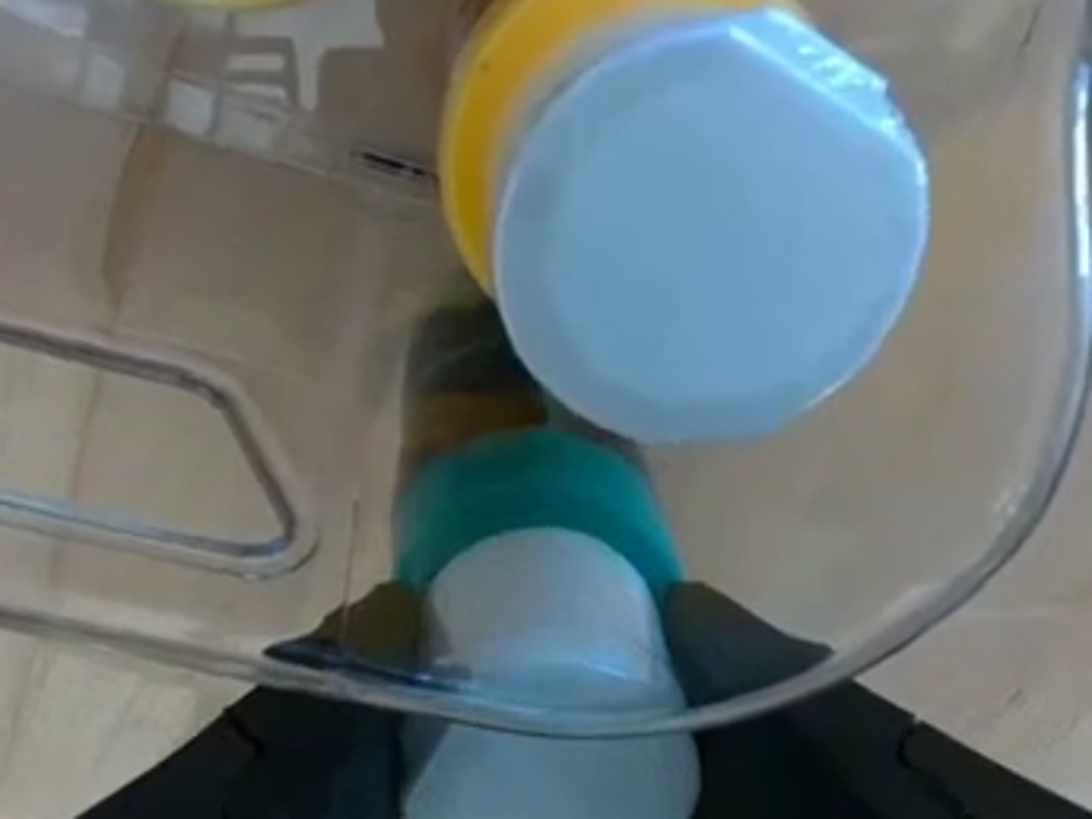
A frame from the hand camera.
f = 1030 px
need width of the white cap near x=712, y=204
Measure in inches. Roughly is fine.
1
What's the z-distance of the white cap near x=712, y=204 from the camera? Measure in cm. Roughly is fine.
6
